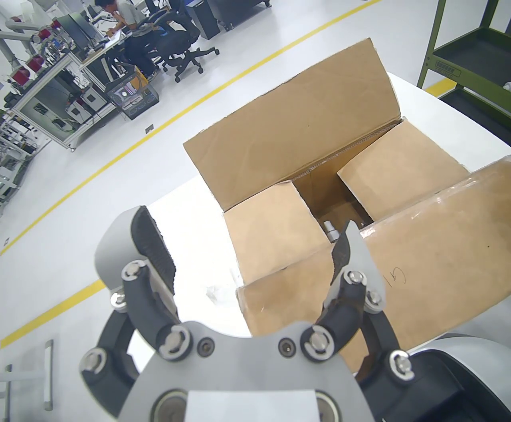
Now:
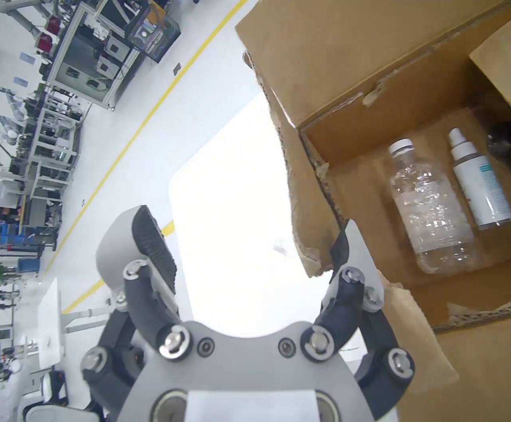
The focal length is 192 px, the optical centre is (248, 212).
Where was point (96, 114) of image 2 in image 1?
[52, 151]
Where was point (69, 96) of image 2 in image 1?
[28, 128]
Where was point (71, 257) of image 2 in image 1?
out of view
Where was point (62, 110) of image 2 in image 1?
[15, 140]
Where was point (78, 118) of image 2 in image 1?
[30, 151]
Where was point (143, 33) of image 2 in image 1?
[124, 93]
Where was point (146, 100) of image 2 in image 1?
[112, 149]
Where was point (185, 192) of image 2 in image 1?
hidden
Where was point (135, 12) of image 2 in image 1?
[120, 75]
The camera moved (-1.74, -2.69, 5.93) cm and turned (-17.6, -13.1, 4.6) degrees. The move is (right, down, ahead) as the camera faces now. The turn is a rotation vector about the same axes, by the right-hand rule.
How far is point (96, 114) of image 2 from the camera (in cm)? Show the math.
Same point in image 1: (52, 151)
Lens distortion: too large to triangulate
Estimated depth ≈ 337.2 cm
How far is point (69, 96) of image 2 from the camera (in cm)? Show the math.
Same point in image 1: (28, 128)
Lens distortion: too large to triangulate
Estimated depth ≈ 397.4 cm
